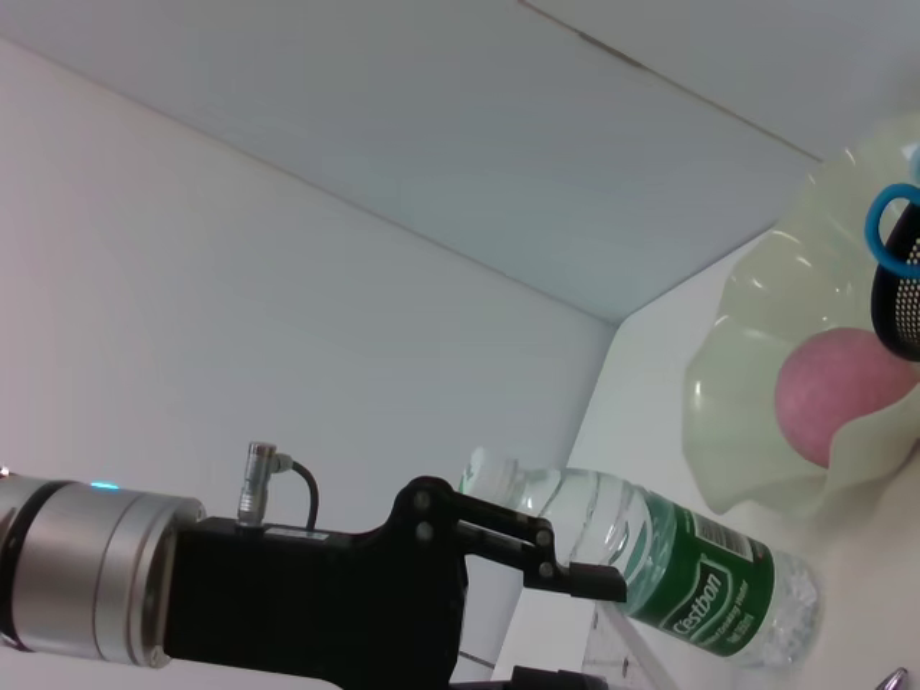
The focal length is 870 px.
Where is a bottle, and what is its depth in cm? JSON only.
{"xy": [705, 582], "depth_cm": 40.1}
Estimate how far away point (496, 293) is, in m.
0.93
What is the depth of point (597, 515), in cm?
40.9
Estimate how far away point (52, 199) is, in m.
0.84
